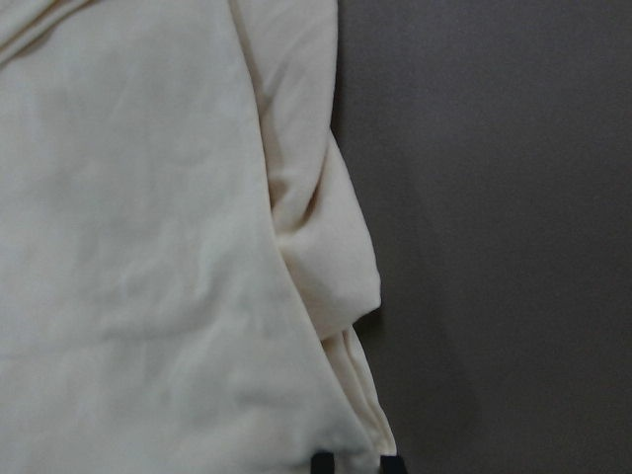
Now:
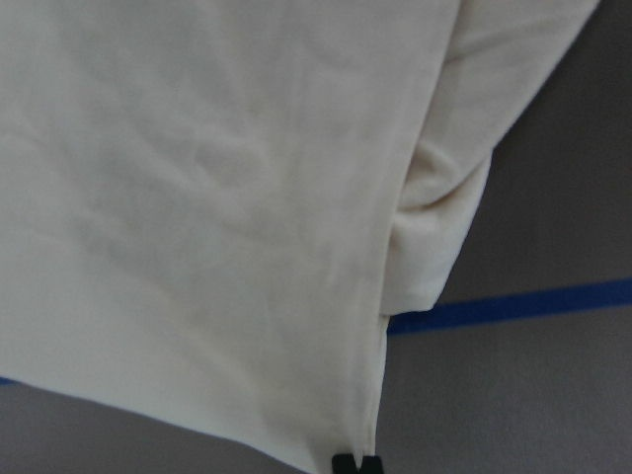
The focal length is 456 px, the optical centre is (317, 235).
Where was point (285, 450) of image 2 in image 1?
out of view
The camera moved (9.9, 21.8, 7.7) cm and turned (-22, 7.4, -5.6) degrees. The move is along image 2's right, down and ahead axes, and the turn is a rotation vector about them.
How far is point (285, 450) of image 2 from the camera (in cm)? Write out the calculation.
Same point in image 1: out of view, so can't triangulate
Depth by eye ≈ 17.9 cm
